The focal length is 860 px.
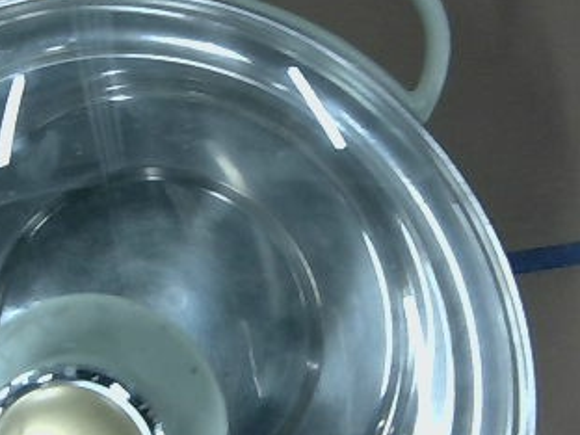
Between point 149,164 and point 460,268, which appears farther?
point 149,164

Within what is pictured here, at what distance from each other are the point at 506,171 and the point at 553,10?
72 mm

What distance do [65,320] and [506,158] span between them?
232 millimetres

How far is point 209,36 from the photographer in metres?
0.25

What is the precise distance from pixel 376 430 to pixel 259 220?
0.297 feet

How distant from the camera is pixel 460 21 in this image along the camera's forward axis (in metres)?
0.38

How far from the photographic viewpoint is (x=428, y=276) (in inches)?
10.78

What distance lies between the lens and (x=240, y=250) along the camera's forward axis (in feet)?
1.14

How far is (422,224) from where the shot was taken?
0.27 m

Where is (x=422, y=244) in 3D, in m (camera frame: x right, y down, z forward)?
(0.040, 0.008, 0.269)

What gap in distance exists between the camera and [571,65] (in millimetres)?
384

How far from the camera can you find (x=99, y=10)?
9.80 inches

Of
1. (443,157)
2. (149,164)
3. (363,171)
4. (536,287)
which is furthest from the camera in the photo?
(536,287)

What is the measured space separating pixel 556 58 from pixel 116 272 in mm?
209

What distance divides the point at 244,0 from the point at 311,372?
6.18 inches

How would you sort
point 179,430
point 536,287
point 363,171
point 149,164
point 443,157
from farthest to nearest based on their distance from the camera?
1. point 536,287
2. point 149,164
3. point 363,171
4. point 443,157
5. point 179,430

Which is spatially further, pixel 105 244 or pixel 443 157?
pixel 105 244

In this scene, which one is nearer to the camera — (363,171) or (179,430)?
(179,430)

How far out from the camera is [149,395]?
7.96 inches

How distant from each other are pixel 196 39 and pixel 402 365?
0.459ft

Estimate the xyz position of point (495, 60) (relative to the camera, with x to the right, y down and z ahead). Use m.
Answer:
(0.088, -0.068, 0.383)

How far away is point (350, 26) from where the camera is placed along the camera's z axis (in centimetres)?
38.0

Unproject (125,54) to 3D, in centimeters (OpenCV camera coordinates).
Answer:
(-5.1, -5.1, 26.5)
